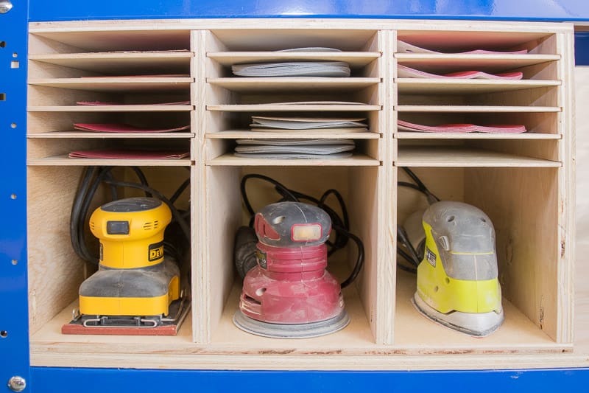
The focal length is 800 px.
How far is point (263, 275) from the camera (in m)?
0.869
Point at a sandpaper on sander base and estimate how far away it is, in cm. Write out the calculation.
Pixel: (133, 329)
Edge pixels: (62, 332), (185, 318)
Size in pixels = sqrt((185 - 62)**2 + (332 - 318)**2) = 124 px
Real size ~ 12.8 cm
Distance from the camera = focal length * real size / size in pixels = 800 * 12.8 / 124 = 82.6 cm
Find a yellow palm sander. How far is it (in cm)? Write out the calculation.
Pixel: (129, 271)
Edge pixels: (118, 333), (142, 197)
Size in pixels = sqrt((142 - 118)**2 + (333 - 197)**2) = 138 px
Real size ~ 14.5 cm
Distance from the camera = focal length * real size / size in pixels = 800 * 14.5 / 138 = 84.1 cm
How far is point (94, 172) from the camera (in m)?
0.934
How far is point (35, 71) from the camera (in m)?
0.809
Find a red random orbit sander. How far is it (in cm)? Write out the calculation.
Pixel: (291, 276)
Edge pixels: (289, 338), (292, 202)
Size in pixels = sqrt((292 - 289)**2 + (338 - 202)**2) = 136 px
Real size ~ 14.4 cm
Distance from the camera = focal length * real size / size in pixels = 800 * 14.4 / 136 = 84.7 cm
